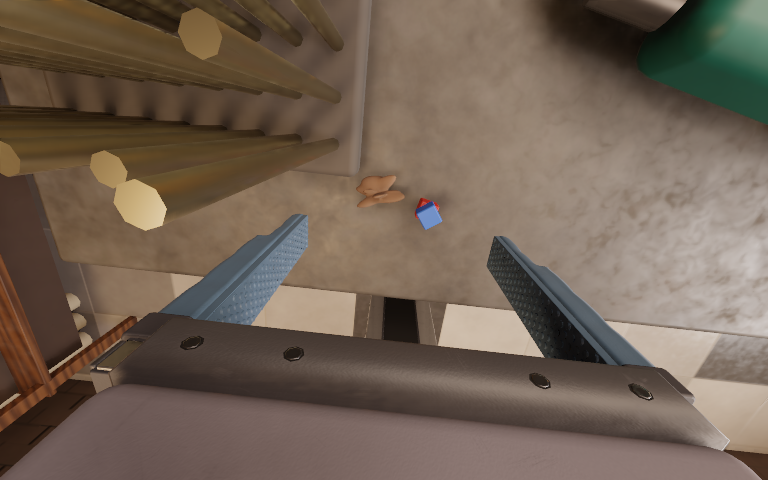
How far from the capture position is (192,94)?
437 millimetres

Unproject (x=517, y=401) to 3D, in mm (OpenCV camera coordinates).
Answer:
(29, 35, 64)

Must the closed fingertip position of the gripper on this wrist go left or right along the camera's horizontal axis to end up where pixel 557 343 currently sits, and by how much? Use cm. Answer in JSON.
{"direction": "right", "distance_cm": 6.0}

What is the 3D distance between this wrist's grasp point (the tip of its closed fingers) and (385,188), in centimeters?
31.4

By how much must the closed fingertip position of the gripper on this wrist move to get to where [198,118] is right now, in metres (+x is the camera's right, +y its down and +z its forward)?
(-0.293, -0.186, 0.240)

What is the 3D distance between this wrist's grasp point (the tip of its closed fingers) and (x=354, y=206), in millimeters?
346

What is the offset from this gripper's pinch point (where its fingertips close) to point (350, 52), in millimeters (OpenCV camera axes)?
(-57, -261, 202)

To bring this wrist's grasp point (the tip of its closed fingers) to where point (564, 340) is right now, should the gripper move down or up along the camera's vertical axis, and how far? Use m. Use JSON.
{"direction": "down", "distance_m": 0.039}

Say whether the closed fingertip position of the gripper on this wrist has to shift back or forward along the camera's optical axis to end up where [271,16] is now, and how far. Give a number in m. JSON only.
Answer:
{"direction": "forward", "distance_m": 0.100}

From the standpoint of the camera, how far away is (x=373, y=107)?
18.90 inches

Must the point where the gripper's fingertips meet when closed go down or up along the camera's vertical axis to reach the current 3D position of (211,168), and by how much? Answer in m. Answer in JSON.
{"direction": "up", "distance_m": 0.036}

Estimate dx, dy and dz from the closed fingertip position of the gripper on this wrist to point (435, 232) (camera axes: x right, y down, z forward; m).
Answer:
(0.086, -0.015, 0.347)

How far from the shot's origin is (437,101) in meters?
0.473

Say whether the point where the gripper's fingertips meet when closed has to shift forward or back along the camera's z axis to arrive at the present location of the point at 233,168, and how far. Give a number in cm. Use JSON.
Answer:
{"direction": "back", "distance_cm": 4.8}

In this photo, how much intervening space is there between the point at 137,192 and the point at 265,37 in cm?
40.3

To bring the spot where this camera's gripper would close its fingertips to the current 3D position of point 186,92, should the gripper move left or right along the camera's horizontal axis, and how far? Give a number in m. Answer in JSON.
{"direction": "left", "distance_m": 0.303}

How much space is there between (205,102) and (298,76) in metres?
0.291

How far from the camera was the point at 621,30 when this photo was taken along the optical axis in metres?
0.431

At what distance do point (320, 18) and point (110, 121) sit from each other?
0.261 meters

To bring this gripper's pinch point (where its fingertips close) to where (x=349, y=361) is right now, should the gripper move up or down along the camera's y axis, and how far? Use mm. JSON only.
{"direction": "down", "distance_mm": 28}
